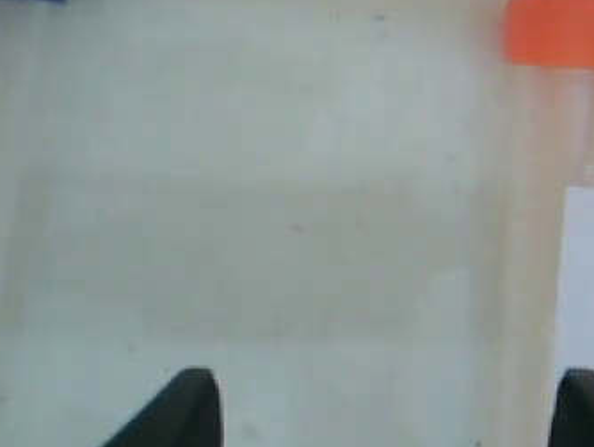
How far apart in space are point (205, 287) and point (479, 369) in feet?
0.19

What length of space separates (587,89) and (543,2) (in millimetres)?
27

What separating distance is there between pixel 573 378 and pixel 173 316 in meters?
0.09

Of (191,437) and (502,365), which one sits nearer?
(191,437)

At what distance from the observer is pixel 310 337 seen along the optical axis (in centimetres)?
17.4

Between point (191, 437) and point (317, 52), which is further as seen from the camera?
point (317, 52)

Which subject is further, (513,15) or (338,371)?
(338,371)

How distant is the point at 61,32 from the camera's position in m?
0.16

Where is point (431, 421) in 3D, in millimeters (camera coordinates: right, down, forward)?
(27, 40, 177)

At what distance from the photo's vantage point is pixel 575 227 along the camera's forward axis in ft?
0.56

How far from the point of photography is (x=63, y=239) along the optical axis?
0.556ft

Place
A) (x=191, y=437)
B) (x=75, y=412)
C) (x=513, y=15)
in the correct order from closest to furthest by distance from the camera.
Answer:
(x=191, y=437) → (x=513, y=15) → (x=75, y=412)

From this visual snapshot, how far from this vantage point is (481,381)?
176 millimetres

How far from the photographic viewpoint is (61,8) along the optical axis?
0.16 meters

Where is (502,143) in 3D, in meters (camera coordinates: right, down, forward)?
(0.040, -0.016, 0.168)

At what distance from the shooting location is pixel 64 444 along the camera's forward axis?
17.6cm

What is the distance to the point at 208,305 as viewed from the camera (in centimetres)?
17.2

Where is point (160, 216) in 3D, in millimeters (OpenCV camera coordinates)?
(-25, -1, 169)

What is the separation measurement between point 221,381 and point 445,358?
4.5 cm

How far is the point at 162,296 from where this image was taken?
0.17 m

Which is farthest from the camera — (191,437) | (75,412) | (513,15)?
(75,412)

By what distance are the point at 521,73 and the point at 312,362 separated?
70 millimetres
